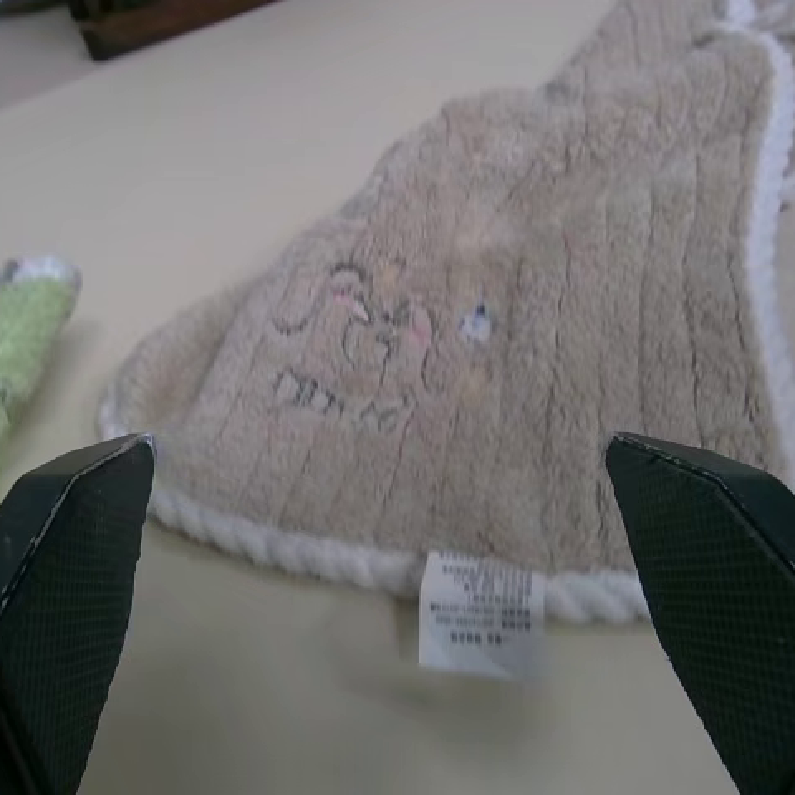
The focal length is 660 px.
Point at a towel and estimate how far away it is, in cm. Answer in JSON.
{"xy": [542, 280], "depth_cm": 19.1}
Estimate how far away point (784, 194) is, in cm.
19.9
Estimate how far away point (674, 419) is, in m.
0.151
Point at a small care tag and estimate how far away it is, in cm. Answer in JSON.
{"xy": [479, 605], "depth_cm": 13.4}
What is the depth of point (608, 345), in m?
0.169
